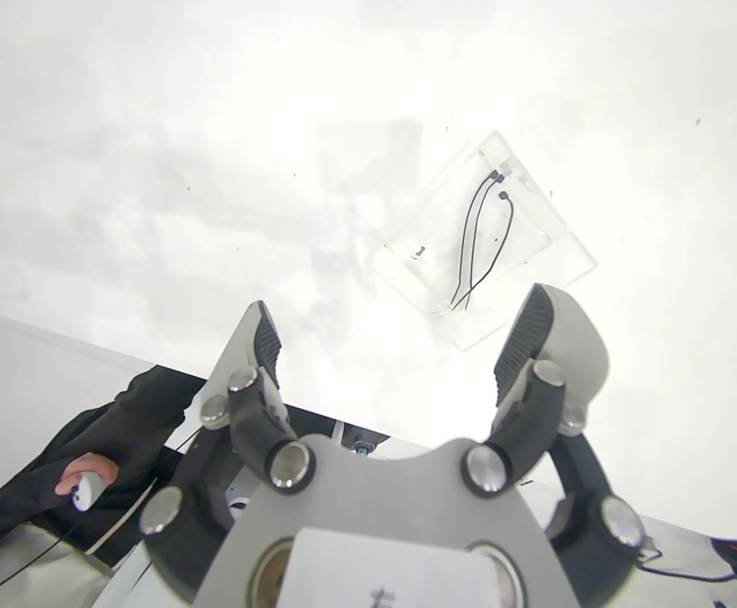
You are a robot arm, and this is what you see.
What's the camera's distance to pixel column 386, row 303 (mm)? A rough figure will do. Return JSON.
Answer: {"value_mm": 205}
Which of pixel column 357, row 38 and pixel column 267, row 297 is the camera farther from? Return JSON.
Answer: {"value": "pixel column 267, row 297"}
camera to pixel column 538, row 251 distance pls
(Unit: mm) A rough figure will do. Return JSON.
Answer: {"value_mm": 177}
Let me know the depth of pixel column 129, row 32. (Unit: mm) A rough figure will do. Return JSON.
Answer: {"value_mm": 143}
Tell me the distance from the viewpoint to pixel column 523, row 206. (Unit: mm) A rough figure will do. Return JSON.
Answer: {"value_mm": 165}
